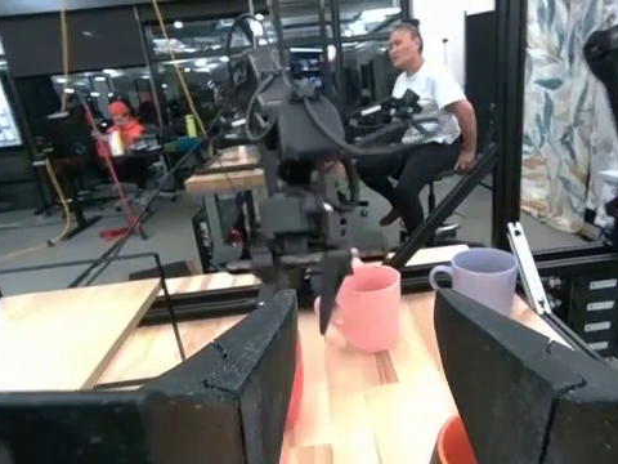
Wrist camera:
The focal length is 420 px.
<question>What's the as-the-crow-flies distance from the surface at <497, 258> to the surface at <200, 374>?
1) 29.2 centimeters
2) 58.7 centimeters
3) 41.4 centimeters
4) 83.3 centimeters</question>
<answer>2</answer>
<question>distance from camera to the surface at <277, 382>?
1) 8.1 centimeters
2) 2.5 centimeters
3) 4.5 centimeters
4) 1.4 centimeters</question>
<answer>1</answer>
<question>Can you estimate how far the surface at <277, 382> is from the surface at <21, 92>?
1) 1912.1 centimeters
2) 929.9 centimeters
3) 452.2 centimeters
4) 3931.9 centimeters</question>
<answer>3</answer>
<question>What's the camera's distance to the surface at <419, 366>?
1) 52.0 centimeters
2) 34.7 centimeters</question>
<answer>1</answer>
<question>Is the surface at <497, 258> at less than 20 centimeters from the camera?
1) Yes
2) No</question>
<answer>2</answer>
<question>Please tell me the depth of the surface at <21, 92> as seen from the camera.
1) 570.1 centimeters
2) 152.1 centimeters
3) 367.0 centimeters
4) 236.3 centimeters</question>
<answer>3</answer>
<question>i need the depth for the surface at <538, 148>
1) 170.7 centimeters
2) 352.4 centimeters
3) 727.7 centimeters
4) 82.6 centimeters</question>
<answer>2</answer>
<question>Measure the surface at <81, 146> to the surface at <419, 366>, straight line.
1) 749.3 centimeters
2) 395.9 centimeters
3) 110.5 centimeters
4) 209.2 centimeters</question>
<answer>2</answer>
